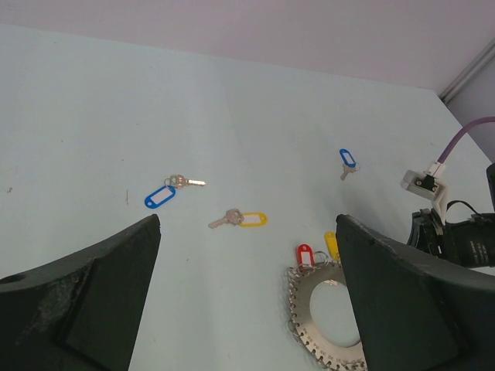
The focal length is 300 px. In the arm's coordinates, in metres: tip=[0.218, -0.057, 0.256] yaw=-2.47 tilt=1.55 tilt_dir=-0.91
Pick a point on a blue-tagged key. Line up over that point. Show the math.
Blue-tagged key: pixel (160, 196)
Going straight down, the gripper lands at: (189, 335)
Offset right in the image: about -0.063 m
Offset up in the image: about 0.178 m
Image right, in the arm's axes = (cos(yaw), sin(yaw)) = (cos(-2.47), sin(-2.47)) = (-0.783, -0.622)
Image up, in the arm's axes = (-sin(yaw), cos(yaw)) = (0.622, -0.783)
Move = offset right * image right + offset up * image up = -0.063 * (-0.783, -0.622) + 0.178 * (0.622, -0.783) = (0.160, -0.100) m
Target = tip + move = (0.218, -0.057) + (0.160, -0.100) = (0.378, -0.157) m
Length of the move = sqrt(0.160^2 + (-0.100)^2) = 0.189 m
Lined up to begin with (within 0.02 m)? 0.189 >= 0.02, so no
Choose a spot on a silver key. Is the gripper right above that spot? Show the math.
Silver key: pixel (234, 216)
Going straight down, the gripper lands at: (189, 335)
Offset right in the image: about 0.047 m
Offset up in the image: about 0.163 m
Image right, in the arm's axes = (cos(yaw), sin(yaw)) = (cos(-2.47), sin(-2.47)) = (-0.783, -0.622)
Image up, in the arm's axes = (-sin(yaw), cos(yaw)) = (0.622, -0.783)
Move = offset right * image right + offset up * image up = 0.047 * (-0.783, -0.622) + 0.163 * (0.622, -0.783) = (0.065, -0.157) m
Target = tip + move = (0.218, -0.057) + (0.065, -0.157) = (0.283, -0.214) m
Length of the move = sqrt(0.065^2 + (-0.157)^2) = 0.170 m
Lined up (within 0.02 m)? 0.170 >= 0.02, so no
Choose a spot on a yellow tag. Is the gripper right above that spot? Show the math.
Yellow tag: pixel (253, 219)
Going straight down, the gripper lands at: (189, 335)
Offset right in the image: about 0.076 m
Offset up in the image: about 0.163 m
Image right, in the arm's axes = (cos(yaw), sin(yaw)) = (cos(-2.47), sin(-2.47)) = (-0.783, -0.622)
Image up, in the arm's axes = (-sin(yaw), cos(yaw)) = (0.622, -0.783)
Move = offset right * image right + offset up * image up = 0.076 * (-0.783, -0.622) + 0.163 * (0.622, -0.783) = (0.042, -0.175) m
Target = tip + move = (0.218, -0.057) + (0.042, -0.175) = (0.260, -0.232) m
Length of the move = sqrt(0.042^2 + (-0.175)^2) = 0.180 m
Lined up (within 0.02 m)? 0.180 >= 0.02, so no
